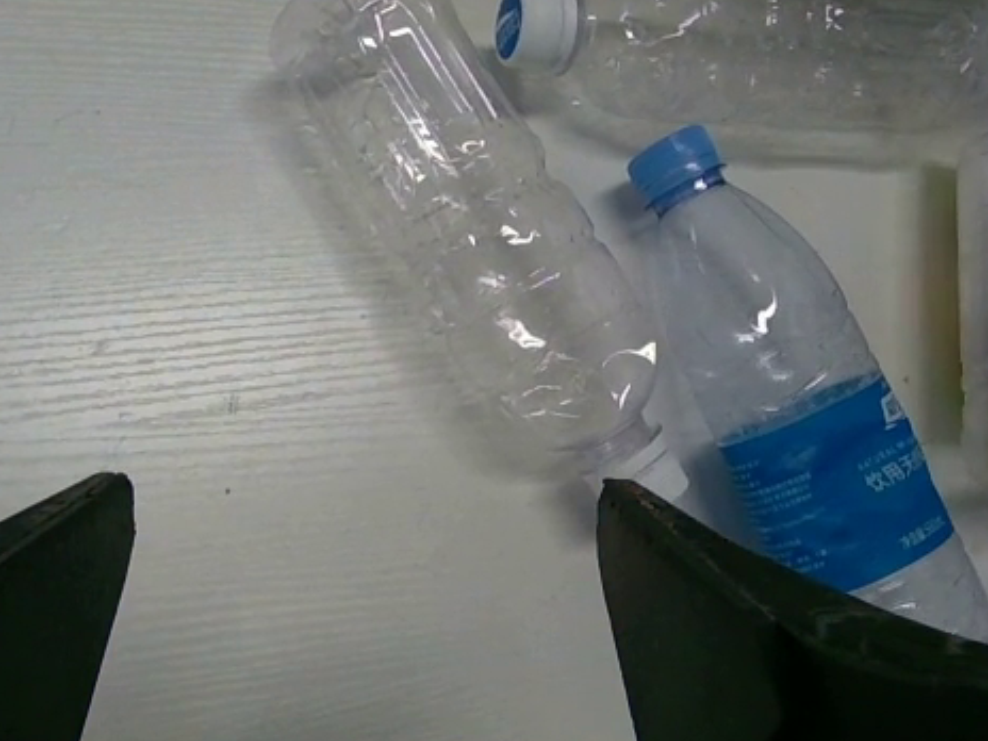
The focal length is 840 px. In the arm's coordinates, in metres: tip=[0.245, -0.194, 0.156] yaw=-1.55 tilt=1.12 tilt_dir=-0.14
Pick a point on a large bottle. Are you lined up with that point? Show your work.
Large bottle: pixel (673, 37)
Spot straight below the gripper: (246, 534)
Error right in the image ≈ 0.155 m
Error up in the image ≈ 0.195 m
Image right, in the arm's axes = (cos(yaw), sin(yaw)) = (cos(-1.55), sin(-1.55)) = (0.021, -1.000)
Image up, in the arm's axes = (-sin(yaw), cos(yaw)) = (1.000, 0.021)
Move = error right × image right + error up × image up = 0.155 × (0.021, -1.000) + 0.195 × (1.000, 0.021) = (0.198, -0.151) m
New position = tip + move = (0.245, -0.194) + (0.198, -0.151) = (0.443, -0.345) m
Length of the move = √(0.198² + (-0.151)²) = 0.249 m
Lined up (within 0.02 m)? 0.249 ≥ 0.02, so no
